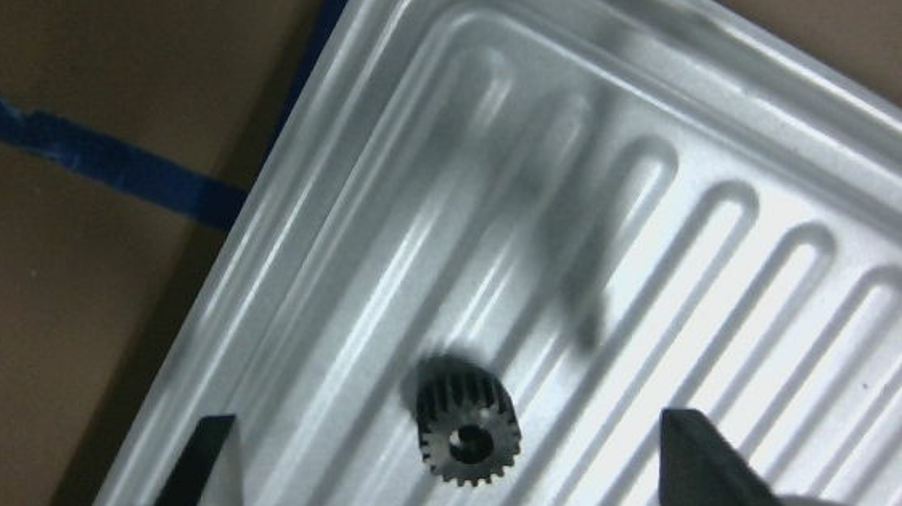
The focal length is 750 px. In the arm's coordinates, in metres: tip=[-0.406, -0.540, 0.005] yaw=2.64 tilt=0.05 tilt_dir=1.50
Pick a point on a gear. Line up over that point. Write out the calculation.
Gear: pixel (468, 423)
Spot straight below the gripper: (446, 436)
Error right in the picture ≈ 0.004 m
Error up in the picture ≈ 0.005 m
Picture right, in the arm's axes = (cos(yaw), sin(yaw)) = (cos(2.64), sin(2.64)) = (-0.877, 0.481)
Picture up, in the arm's axes = (-sin(yaw), cos(yaw)) = (-0.481, -0.877)
Move = error right · picture right + error up · picture up = 0.004 · (-0.877, 0.481) + 0.005 · (-0.481, -0.877) = (-0.006, -0.002) m
New position = tip + move = (-0.406, -0.540) + (-0.006, -0.002) = (-0.412, -0.542) m
Length of the move = √((-0.006)² + (-0.002)²) = 0.006 m
Lined up already (within 0.02 m)? 0.006 < 0.02, so yes
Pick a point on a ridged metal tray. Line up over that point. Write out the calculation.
Ridged metal tray: pixel (550, 172)
Spot straight below the gripper: (446, 436)
Error right in the picture ≈ 0.023 m
Error up in the picture ≈ 0.056 m
Picture right, in the arm's axes = (cos(yaw), sin(yaw)) = (cos(2.64), sin(2.64)) = (-0.877, 0.481)
Picture up, in the arm's axes = (-sin(yaw), cos(yaw)) = (-0.481, -0.877)
Move = error right · picture right + error up · picture up = 0.023 · (-0.877, 0.481) + 0.056 · (-0.481, -0.877) = (-0.047, -0.038) m
New position = tip + move = (-0.406, -0.540) + (-0.047, -0.038) = (-0.453, -0.578) m
Length of the move = √((-0.047)² + (-0.038)²) = 0.060 m
Lined up already (within 0.02 m)? 0.060 ≥ 0.02, so no
